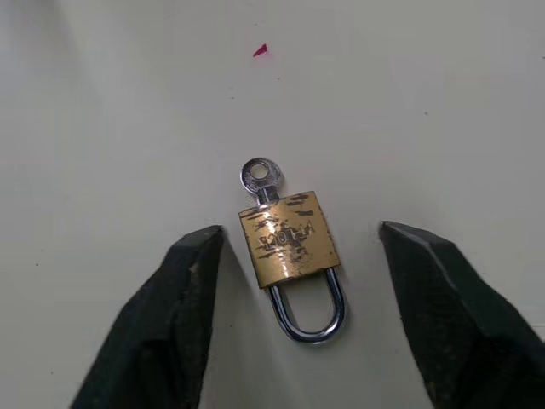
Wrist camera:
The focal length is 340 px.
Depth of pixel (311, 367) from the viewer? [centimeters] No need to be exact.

Roughly 10 cm

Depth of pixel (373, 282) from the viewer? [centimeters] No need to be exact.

Roughly 10 cm

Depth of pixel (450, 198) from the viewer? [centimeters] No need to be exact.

Roughly 12 cm

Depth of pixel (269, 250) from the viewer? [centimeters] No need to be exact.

Roughly 10 cm

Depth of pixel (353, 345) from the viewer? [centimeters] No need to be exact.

Roughly 10 cm

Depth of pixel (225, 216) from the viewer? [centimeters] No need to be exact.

Roughly 11 cm

